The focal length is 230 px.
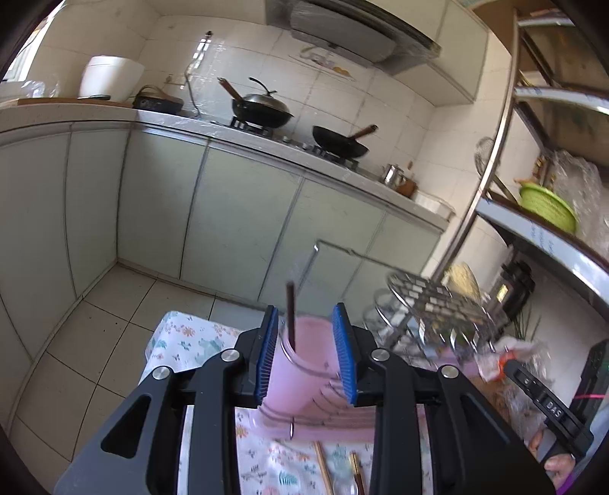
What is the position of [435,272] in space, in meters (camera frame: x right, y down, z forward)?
(0.368, 0.061, 0.586)

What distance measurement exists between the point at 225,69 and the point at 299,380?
154.6cm

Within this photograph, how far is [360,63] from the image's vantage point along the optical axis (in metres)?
1.090

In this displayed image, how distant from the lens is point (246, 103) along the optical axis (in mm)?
878

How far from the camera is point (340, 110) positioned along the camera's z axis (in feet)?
4.098

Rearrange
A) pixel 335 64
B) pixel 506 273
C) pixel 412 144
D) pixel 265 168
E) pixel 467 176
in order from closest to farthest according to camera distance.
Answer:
pixel 506 273
pixel 265 168
pixel 467 176
pixel 335 64
pixel 412 144

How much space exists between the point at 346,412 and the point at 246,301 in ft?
2.998

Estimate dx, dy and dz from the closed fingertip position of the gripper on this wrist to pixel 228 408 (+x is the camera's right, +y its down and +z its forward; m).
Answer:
(-0.022, 0.011, -0.077)

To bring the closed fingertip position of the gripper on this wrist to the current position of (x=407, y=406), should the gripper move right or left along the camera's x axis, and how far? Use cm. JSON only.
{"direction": "right", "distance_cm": 3.0}

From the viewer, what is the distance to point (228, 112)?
3.832 ft

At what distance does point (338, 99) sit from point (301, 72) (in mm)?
285

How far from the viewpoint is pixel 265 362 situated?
0.081 m

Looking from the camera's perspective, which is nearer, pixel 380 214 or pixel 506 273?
pixel 506 273

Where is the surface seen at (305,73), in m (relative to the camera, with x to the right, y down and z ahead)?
(0.002, -1.070, 1.118)

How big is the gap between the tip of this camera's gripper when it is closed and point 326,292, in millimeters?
1015

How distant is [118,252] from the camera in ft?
2.948

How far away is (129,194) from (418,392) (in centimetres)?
111.6

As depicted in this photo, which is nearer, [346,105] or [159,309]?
[159,309]

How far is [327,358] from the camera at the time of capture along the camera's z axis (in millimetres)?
182

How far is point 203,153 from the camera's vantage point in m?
0.777

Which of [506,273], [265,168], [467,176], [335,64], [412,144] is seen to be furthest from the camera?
[412,144]

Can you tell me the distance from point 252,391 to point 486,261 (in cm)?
104.8

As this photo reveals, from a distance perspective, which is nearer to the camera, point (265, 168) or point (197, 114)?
point (265, 168)

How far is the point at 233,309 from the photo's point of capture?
1.077 meters

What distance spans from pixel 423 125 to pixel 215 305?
1722mm

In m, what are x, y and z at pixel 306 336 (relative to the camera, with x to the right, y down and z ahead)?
(0.002, 0.074, 0.193)

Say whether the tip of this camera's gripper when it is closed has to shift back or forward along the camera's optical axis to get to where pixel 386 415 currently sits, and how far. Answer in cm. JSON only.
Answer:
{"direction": "back", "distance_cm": 8.1}
